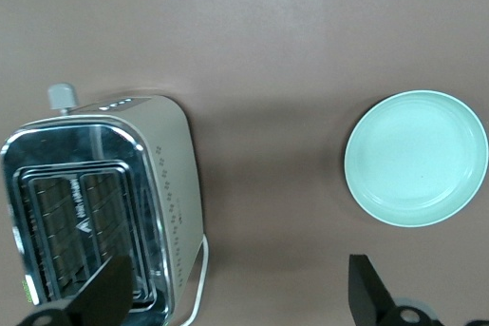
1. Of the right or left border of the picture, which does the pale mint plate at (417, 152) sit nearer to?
right
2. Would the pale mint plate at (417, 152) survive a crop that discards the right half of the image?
no
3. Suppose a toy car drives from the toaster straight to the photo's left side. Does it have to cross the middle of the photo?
no
